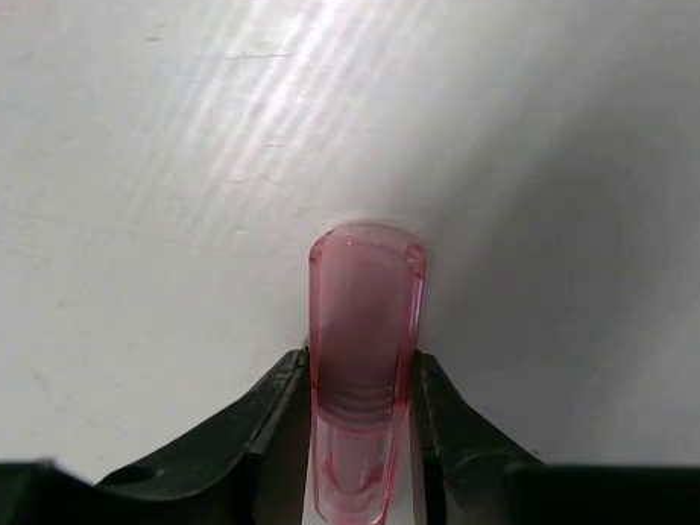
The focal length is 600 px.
the point at (x=76, y=23)–the point at (x=387, y=196) distance (m): 0.08
dist the point at (x=687, y=88) to the point at (x=271, y=284) (m): 0.11
nearest pick (the point at (x=271, y=284), the point at (x=687, y=88)): point at (x=687, y=88)
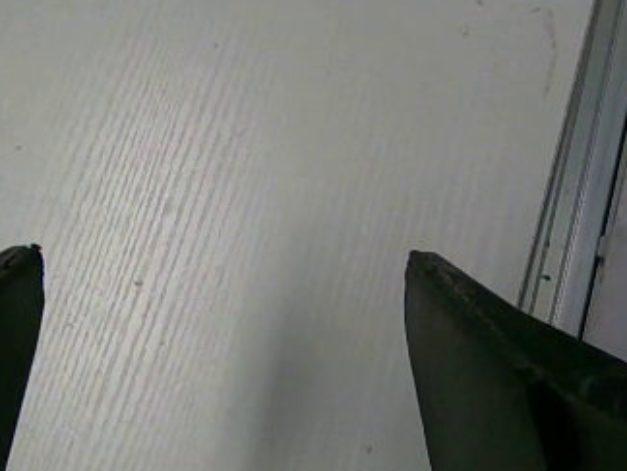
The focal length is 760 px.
the point at (x=295, y=157)–the point at (x=78, y=316) distance (m): 0.10
dist the point at (x=492, y=227) to the point at (x=60, y=192) (m): 0.16
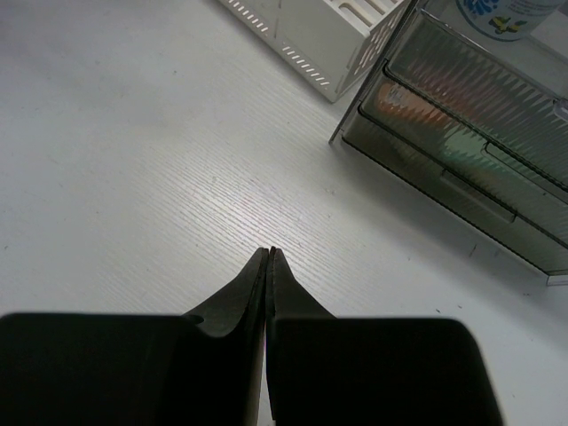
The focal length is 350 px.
the point at (x=185, y=74)–the point at (x=408, y=286) distance (m): 0.28
dist the point at (x=334, y=254) to the point at (x=236, y=321) (m): 0.24
